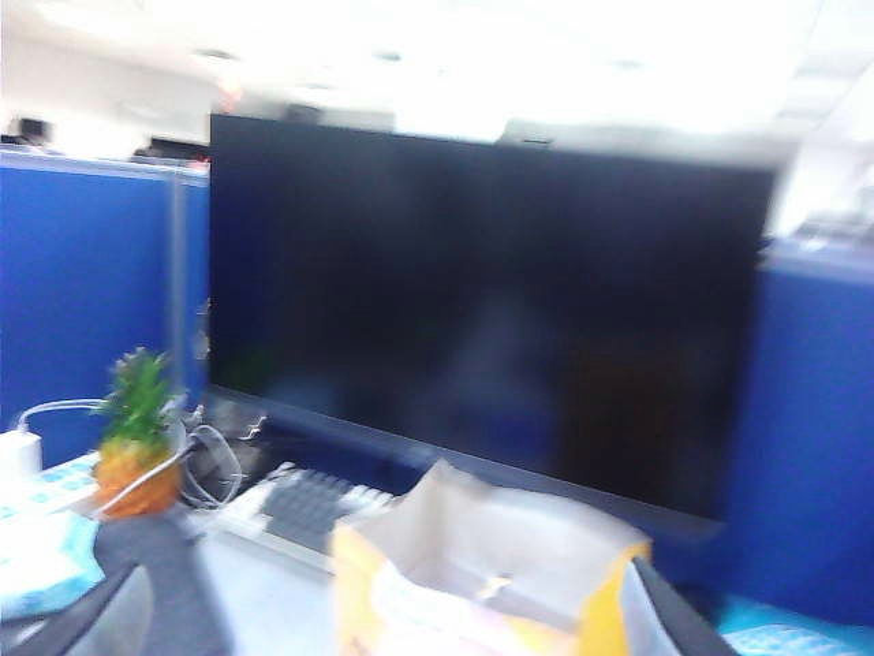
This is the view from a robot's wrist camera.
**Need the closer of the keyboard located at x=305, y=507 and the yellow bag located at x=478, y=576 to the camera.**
Of the keyboard located at x=305, y=507 and the yellow bag located at x=478, y=576, the shallower in depth is the yellow bag.

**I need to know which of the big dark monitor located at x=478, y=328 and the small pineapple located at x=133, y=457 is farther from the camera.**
Depth comparison of the big dark monitor located at x=478, y=328 and the small pineapple located at x=133, y=457: the farther is the small pineapple.

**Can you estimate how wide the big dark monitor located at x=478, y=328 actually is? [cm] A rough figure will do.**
The width across the big dark monitor located at x=478, y=328 works out to 34 cm.

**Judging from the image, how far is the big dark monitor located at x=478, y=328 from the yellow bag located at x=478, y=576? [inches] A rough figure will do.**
The segment joining the big dark monitor located at x=478, y=328 and the yellow bag located at x=478, y=576 has a length of 11 in.

